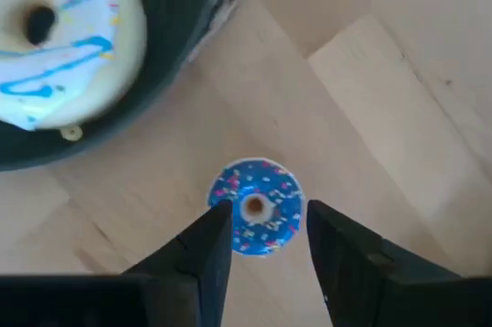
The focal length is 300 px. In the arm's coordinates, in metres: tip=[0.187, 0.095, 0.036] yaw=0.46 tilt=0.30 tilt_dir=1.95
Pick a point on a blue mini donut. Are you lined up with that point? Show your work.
Blue mini donut: at (255, 206)
Where the gripper would land: (269, 197)
Offset right in the image ≈ -0.007 m
Offset up in the image ≈ -0.004 m
Image right, in the arm's axes = (cos(yaw), sin(yaw)) = (cos(0.46), sin(0.46)) = (0.896, 0.444)
Image up, in the arm's axes = (-sin(yaw), cos(yaw)) = (-0.444, 0.896)
Move = offset right × image right + offset up × image up = -0.007 × (0.896, 0.444) + (-0.004) × (-0.444, 0.896) = (-0.004, -0.007) m
New position = tip + move = (0.187, 0.095) + (-0.004, -0.007) = (0.183, 0.088) m
Length of the move = √((-0.004)² + (-0.007)²) = 0.008 m
Lined up (within 0.02 m)? 0.008 < 0.02, so yes
